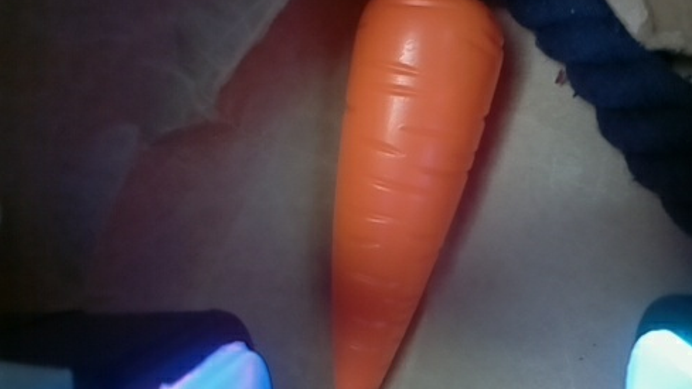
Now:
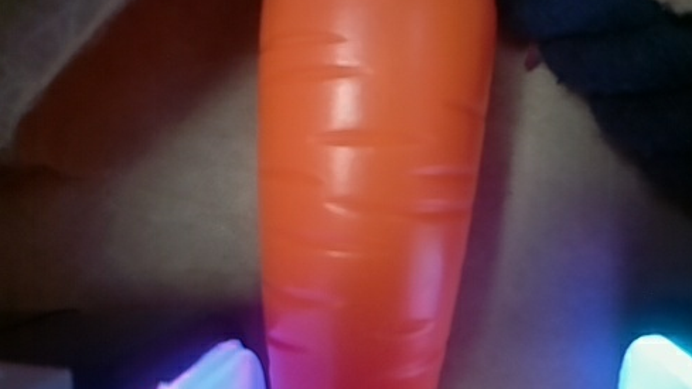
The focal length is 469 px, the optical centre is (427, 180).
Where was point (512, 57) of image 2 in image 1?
[545, 68]
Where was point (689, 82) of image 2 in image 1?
[657, 104]
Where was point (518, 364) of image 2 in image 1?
[525, 289]
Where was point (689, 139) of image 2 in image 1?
[653, 144]
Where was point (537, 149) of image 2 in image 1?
[555, 138]
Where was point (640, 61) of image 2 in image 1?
[624, 86]
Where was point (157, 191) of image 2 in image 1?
[291, 148]
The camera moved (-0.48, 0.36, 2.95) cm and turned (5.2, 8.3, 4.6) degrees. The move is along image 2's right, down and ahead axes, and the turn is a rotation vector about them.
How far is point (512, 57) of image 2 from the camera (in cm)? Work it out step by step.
Match in image 1: (545, 68)
Lens distortion: small
Without the rotation = (545, 68) rotated by (-5.2, -8.3, -4.6) degrees = (466, 108)
Disparity in y = 108 - 57 = 51 px
Pixels from centre = 108 - 180 = -72 px
Depth = (focal length · move down - pixels from centre · move ahead) / disparity = (469 · 0.36 - (-72) · 2.95) / 51 = (168.84 - (-212.4)) / 51 = 381.24 / 51 = 7.5 cm
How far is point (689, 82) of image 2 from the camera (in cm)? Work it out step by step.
Match in image 1: (657, 104)
Lens distortion: too large to triangulate
Depth ≈ 5.5 cm
